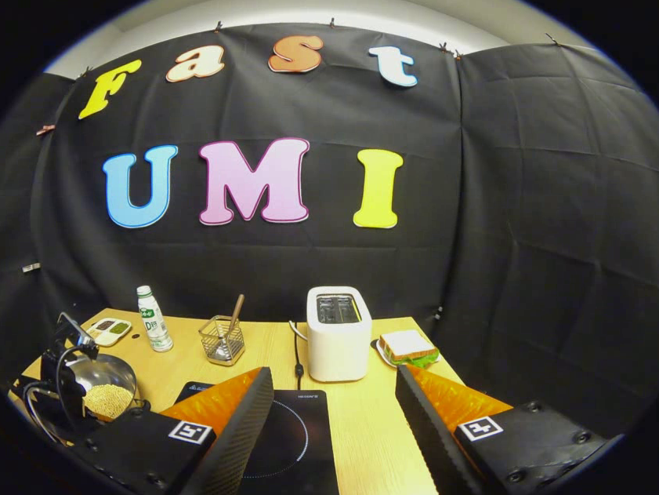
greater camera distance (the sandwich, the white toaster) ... sandwich
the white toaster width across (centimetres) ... 12.1
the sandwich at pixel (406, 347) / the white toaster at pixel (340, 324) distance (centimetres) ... 19.8
